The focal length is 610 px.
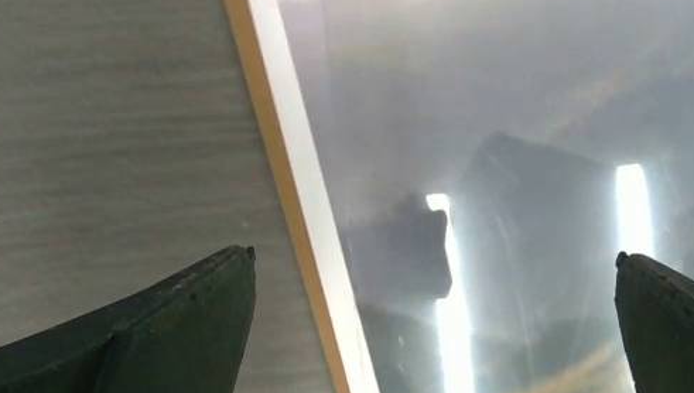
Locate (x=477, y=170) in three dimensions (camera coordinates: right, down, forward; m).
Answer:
(0.062, -0.012, 0.283)

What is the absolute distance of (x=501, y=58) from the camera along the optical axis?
0.282m

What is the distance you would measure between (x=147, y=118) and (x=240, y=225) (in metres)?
0.062

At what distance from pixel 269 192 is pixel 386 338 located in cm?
8.6

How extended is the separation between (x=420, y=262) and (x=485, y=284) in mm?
33

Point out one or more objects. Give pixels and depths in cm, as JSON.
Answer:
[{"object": "brown backing", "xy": [269, 125], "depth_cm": 28.3}]

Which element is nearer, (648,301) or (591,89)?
(648,301)

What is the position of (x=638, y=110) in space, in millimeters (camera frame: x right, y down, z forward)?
(143, -42, 282)

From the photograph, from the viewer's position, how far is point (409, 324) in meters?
0.284

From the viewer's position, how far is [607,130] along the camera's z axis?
28.2cm

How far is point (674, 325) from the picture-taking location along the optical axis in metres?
0.102

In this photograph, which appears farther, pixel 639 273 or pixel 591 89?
pixel 591 89

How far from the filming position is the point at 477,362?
0.285 m

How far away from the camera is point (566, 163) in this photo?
0.283m

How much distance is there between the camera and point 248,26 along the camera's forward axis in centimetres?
28.2

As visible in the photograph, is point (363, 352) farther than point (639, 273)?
Yes

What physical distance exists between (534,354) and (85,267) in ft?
0.678

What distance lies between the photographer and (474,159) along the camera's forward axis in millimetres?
283
